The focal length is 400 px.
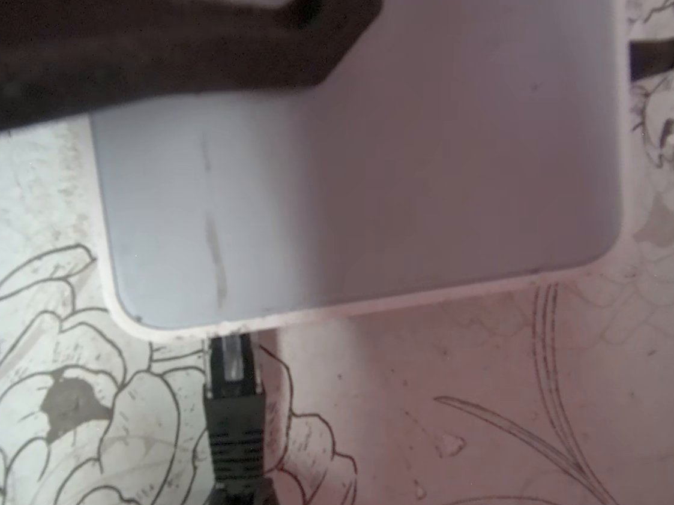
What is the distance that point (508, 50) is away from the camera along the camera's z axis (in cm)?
8.8

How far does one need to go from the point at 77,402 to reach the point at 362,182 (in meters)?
0.08

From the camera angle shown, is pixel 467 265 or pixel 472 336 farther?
pixel 472 336

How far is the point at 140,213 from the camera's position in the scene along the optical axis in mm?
66

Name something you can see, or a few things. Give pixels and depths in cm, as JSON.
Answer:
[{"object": "switch", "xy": [360, 177], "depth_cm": 7.8}, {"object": "black plug", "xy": [236, 420], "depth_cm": 8.2}]

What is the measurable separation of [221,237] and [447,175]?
0.144ft

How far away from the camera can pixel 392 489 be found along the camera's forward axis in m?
0.11

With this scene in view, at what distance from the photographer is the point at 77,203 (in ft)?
0.27

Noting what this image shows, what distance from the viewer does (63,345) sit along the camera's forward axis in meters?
0.08

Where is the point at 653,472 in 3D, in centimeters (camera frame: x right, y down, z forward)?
(8.3, 5.7, 13.1)

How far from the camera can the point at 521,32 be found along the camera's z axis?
0.294 ft

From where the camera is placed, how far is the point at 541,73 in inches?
3.60

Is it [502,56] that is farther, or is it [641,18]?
[641,18]

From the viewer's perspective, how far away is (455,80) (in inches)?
3.32

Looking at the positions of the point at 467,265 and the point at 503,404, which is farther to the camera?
the point at 503,404

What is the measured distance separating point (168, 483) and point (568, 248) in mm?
99

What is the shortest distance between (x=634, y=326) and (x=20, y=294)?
0.505 ft

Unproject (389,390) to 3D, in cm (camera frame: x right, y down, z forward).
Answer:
(1.2, 3.3, 10.6)
